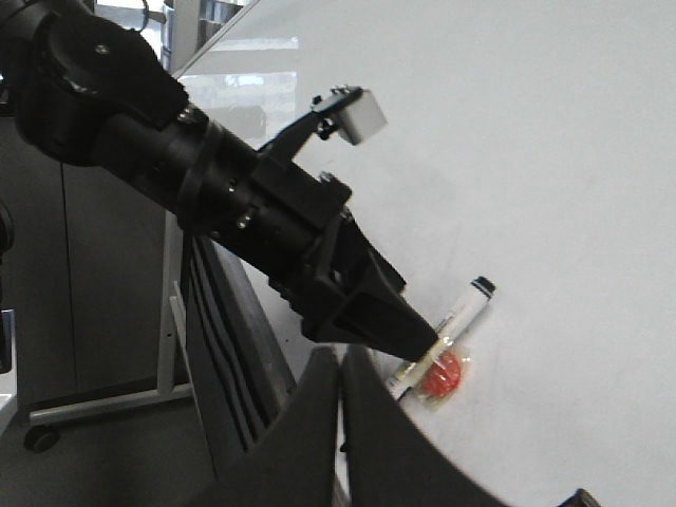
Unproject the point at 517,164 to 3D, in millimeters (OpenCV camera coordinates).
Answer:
(123, -55, 366)

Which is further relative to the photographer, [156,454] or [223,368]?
[156,454]

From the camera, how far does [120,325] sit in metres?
1.067

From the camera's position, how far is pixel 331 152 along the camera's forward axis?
49.4cm

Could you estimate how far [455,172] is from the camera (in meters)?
0.395

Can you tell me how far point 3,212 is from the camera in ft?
1.382

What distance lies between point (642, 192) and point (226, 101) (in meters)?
0.499

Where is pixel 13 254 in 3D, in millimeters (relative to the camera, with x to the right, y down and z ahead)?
(-566, 20, 897)

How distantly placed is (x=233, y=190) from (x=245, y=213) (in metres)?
0.013

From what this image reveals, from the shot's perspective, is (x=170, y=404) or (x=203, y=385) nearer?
(x=203, y=385)

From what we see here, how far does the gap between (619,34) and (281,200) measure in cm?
27.1

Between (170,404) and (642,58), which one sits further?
(170,404)

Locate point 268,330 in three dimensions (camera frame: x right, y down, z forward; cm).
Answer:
(-6.1, 7.2, 42.6)

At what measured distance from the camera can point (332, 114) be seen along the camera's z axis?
264 mm

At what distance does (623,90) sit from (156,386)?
1.138 m

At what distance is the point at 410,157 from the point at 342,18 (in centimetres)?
25.2

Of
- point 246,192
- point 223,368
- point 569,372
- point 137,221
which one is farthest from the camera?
point 137,221

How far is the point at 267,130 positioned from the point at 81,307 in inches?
25.94

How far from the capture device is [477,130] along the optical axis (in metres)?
0.401

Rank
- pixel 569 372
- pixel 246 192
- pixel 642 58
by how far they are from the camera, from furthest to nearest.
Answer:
pixel 642 58 > pixel 569 372 > pixel 246 192

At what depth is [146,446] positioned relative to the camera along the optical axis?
1.180 m

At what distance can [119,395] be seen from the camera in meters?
1.178

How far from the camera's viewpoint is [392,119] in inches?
18.23
